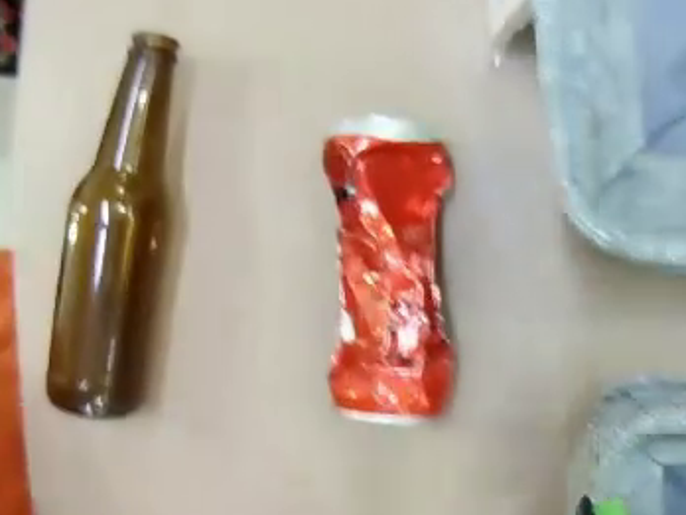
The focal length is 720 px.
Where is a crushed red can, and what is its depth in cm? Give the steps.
Pixel: (389, 172)
Edge pixels: (387, 117), (391, 421)
Size in the image = √((391 − 387)² + (421 − 117)²) = 304 px
Actual size ≈ 12.4 cm
Distance = focal length × actual size / size in the image = 720 × 12.4 / 304 = 29.4 cm
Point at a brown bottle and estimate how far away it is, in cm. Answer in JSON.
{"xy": [117, 220], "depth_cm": 32.8}
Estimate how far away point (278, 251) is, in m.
0.347
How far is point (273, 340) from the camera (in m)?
0.353
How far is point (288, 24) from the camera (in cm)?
33.4
